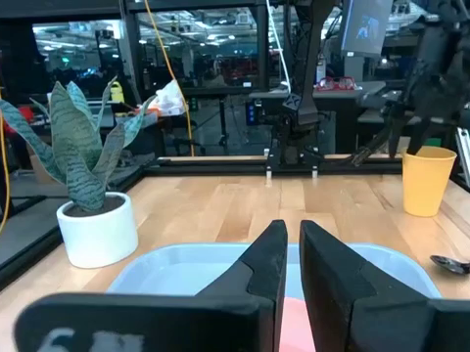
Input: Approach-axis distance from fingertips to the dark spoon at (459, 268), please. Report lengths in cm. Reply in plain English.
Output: To be level with the dark spoon at (459, 268), the gripper must still advance 23.2 centimeters.
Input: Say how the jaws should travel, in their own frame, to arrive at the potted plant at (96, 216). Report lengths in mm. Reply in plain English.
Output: The TCP reaches the potted plant at (96, 216) after a tool-frame translation of 228 millimeters to the left, 130 millimeters down and 272 millimeters forward.
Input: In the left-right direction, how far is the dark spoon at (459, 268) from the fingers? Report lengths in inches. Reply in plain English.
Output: I need to move sideways to line up with the dark spoon at (459, 268), and the move is 9.1 inches to the right.
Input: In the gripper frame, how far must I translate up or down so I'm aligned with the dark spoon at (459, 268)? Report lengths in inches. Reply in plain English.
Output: For the arm to point straight at the dark spoon at (459, 268), its up/down shift in the tool frame is 7.1 inches down.
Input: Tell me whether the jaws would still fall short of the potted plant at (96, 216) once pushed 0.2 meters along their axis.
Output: yes
